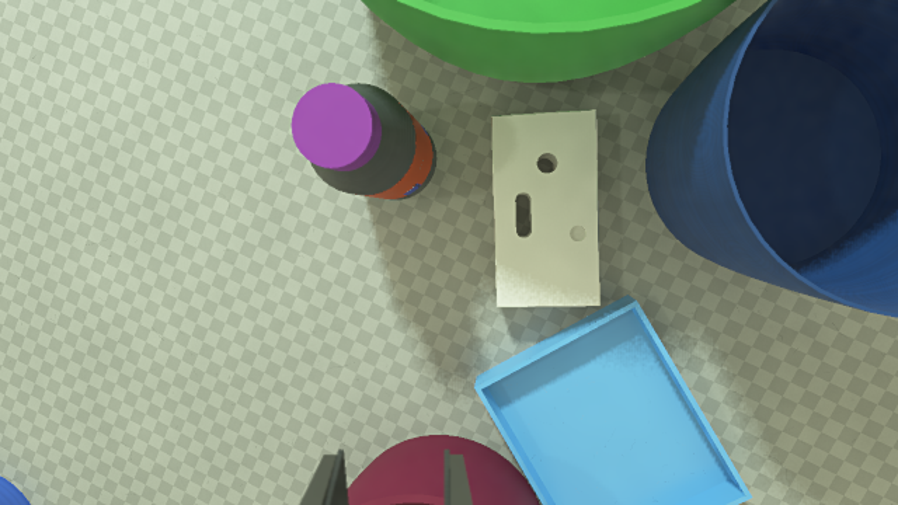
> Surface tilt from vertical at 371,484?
1°
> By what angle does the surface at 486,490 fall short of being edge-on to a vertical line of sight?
1°
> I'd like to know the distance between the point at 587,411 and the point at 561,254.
9 cm
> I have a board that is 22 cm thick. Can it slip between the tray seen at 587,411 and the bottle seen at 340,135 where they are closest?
no
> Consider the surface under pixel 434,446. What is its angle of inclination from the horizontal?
84°
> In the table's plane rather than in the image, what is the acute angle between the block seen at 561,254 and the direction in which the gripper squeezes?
88°
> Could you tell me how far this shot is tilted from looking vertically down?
8°
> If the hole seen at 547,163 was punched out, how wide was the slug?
1 cm
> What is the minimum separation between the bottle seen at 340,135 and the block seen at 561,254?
3 cm
